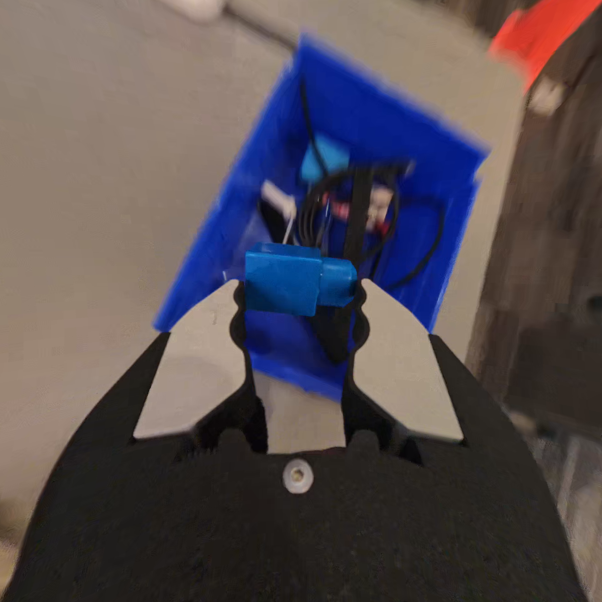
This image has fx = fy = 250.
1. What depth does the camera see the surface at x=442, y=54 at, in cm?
37.9 cm.
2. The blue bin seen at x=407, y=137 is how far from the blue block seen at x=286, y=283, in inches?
9.8 in.
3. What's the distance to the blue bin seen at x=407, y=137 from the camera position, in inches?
10.6 in.
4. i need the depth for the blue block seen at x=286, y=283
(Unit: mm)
128 mm.
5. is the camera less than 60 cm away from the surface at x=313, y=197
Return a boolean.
True
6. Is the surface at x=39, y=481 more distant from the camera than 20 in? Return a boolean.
False
